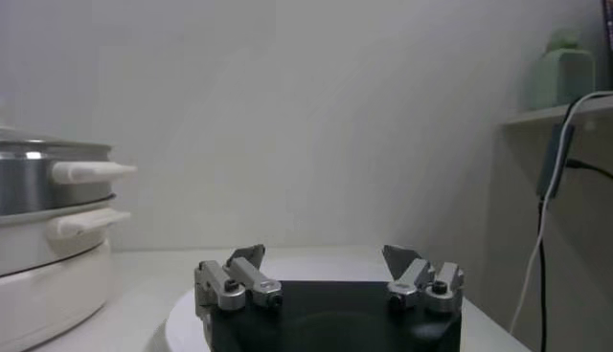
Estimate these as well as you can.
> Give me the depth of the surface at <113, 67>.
67 cm
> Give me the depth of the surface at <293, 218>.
71 cm
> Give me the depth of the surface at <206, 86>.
68 cm
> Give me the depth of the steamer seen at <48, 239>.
33 cm
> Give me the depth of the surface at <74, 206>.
35 cm
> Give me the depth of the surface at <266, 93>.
69 cm
